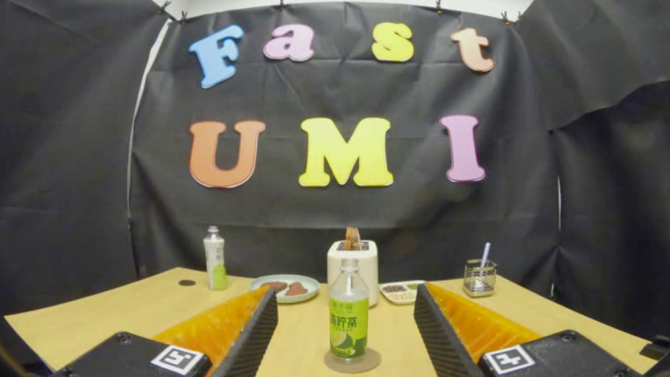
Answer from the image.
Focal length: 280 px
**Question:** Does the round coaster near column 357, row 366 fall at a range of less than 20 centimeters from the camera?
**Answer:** no

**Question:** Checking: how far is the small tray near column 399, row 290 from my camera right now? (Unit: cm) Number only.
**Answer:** 70.0

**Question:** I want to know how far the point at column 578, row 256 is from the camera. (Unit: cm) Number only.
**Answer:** 76.6

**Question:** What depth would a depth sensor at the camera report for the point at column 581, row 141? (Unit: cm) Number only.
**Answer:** 77.2

